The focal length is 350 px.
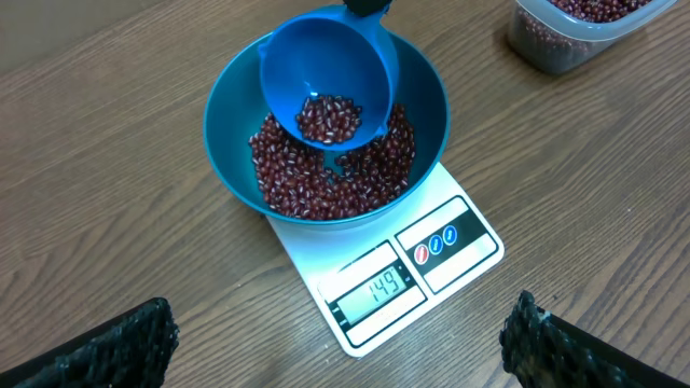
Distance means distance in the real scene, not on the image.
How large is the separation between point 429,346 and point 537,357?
0.202 metres

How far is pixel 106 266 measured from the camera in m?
0.303

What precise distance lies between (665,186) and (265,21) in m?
0.450

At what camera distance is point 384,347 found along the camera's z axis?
269 mm

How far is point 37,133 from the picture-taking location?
0.365 metres

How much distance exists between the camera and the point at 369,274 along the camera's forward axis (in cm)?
27.5

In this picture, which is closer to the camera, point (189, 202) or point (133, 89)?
point (189, 202)

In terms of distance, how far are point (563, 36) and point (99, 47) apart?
500 millimetres

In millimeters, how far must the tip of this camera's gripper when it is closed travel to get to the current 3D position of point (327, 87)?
165

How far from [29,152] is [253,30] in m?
0.270

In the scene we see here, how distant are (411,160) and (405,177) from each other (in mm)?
15

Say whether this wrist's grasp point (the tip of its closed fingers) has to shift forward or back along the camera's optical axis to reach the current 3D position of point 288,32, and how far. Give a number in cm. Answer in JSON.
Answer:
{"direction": "forward", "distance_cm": 10.2}

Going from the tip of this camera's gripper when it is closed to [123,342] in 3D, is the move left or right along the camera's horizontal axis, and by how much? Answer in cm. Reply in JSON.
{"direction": "left", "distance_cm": 4.7}

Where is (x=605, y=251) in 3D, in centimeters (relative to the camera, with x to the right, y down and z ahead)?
(21.9, 4.8, 29.3)

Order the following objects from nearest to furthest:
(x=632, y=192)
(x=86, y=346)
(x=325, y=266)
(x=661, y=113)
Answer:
(x=86, y=346) < (x=325, y=266) < (x=632, y=192) < (x=661, y=113)

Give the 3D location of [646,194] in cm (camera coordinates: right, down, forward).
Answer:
(27.1, 0.0, 31.3)

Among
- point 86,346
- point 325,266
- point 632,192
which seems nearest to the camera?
point 86,346

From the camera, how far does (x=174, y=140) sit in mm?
354

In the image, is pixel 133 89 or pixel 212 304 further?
pixel 133 89

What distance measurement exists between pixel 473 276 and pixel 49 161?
1.378 feet

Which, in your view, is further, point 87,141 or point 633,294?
point 87,141

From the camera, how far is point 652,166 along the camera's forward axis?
0.324m

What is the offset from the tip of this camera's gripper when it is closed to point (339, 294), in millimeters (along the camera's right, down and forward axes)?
(-5, 43, 175)

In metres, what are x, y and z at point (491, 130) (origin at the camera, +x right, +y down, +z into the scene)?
(0.143, -0.063, 0.346)

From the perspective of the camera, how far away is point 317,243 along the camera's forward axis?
28.4cm

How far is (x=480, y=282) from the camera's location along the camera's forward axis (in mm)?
287

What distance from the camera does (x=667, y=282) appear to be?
28.1 centimetres
